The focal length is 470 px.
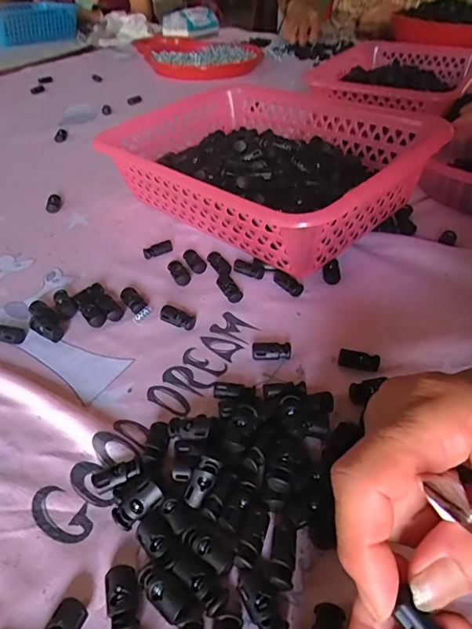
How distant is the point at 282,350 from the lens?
334 millimetres

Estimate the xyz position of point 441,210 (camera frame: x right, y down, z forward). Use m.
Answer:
(0.215, -0.108, 0.489)

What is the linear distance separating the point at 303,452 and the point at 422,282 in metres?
0.205

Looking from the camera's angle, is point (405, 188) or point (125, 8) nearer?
point (405, 188)

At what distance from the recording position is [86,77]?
0.889 meters

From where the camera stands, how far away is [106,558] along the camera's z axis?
229 millimetres

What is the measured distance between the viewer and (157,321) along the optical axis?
1.196 ft

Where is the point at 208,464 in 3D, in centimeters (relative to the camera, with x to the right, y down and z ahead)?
(-1.5, 7.9, 24.8)

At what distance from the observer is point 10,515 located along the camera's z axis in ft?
0.816

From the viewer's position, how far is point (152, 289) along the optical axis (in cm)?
39.9

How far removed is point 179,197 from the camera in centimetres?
43.1

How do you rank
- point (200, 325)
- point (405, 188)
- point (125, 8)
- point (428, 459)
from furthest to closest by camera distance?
point (125, 8)
point (405, 188)
point (200, 325)
point (428, 459)

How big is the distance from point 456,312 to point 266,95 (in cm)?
32.1

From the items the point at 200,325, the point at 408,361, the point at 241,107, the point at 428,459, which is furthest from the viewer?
the point at 241,107

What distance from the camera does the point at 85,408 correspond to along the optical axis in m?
0.303

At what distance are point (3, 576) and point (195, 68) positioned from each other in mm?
894

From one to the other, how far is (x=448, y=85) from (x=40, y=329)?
78.2 cm

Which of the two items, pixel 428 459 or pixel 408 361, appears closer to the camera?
pixel 428 459

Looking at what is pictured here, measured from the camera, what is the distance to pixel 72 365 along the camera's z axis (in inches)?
13.11

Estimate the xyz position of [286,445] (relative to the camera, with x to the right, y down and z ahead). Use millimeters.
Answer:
(28, 72, 258)

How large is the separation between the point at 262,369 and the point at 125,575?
0.504 ft

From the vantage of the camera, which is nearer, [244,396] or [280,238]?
[244,396]

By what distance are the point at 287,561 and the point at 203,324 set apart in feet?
0.607
